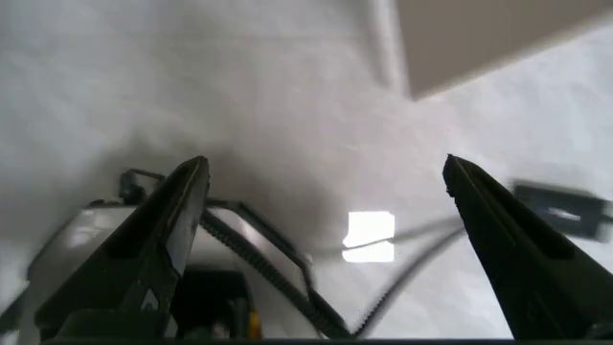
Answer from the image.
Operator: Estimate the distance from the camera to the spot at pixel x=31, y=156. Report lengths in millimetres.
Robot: 712 millimeters
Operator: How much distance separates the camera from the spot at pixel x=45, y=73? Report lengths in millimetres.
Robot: 695 millimeters
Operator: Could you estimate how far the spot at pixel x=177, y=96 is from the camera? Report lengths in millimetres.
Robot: 707 millimeters
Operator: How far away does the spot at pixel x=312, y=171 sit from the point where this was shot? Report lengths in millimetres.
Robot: 719 millimeters
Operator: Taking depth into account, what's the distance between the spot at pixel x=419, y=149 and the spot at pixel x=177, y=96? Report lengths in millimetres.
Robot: 566 millimeters
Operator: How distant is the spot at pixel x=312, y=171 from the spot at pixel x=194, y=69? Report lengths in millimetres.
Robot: 354 millimeters
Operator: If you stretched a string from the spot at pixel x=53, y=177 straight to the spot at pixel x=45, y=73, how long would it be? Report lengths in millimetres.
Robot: 237 millimeters
